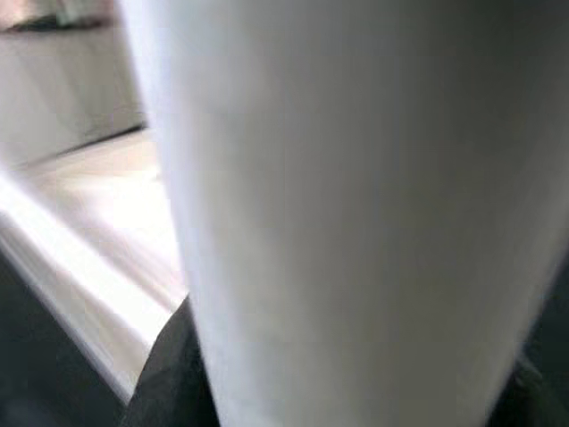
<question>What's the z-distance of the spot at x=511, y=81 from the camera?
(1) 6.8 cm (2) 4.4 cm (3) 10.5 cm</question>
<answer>2</answer>
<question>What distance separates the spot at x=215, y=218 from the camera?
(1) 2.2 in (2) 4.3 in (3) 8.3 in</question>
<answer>1</answer>
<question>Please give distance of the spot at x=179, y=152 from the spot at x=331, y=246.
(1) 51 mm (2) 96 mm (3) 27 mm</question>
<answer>3</answer>
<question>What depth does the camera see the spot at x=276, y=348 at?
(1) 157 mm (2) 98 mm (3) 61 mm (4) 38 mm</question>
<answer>3</answer>
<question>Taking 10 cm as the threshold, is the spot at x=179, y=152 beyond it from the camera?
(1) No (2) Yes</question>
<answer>1</answer>
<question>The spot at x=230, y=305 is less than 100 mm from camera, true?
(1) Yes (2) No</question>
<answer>1</answer>
